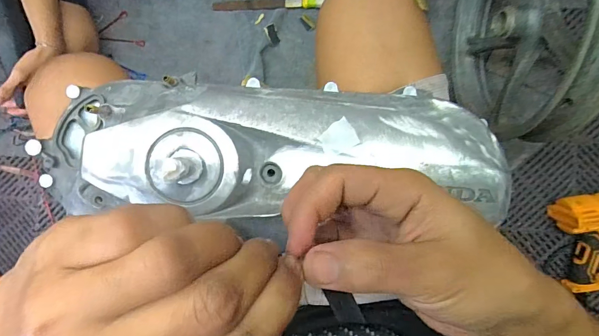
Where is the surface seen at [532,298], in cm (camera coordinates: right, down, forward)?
(10.7, 5.9, 17.1)

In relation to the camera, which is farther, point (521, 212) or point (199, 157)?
point (521, 212)

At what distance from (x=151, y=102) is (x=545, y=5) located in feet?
1.868

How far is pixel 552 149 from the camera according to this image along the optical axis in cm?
77.5

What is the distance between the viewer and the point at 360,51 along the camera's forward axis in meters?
0.336

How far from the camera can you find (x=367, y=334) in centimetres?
30.9

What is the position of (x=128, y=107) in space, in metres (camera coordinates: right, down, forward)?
(-0.141, -0.050, 0.281)

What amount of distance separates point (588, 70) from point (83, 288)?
567 millimetres

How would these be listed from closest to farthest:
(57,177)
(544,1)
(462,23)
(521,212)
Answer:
(57,177)
(544,1)
(462,23)
(521,212)

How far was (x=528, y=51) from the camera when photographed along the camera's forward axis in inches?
22.26

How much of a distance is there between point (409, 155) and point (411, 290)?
128mm

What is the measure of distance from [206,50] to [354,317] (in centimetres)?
64.2

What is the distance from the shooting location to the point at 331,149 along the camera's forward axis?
26.4 centimetres

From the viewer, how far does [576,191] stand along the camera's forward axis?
0.781 m

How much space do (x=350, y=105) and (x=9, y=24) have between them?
26.69 inches

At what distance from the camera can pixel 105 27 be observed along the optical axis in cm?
76.0

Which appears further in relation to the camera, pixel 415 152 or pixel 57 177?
pixel 57 177

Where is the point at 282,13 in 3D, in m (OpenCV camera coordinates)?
(-0.039, -0.338, 0.748)

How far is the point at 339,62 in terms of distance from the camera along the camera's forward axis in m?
0.345

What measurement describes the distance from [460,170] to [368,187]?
0.124m

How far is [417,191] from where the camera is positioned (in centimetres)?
17.5

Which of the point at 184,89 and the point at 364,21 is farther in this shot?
the point at 364,21

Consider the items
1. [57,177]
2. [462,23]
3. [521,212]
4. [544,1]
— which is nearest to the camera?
[57,177]
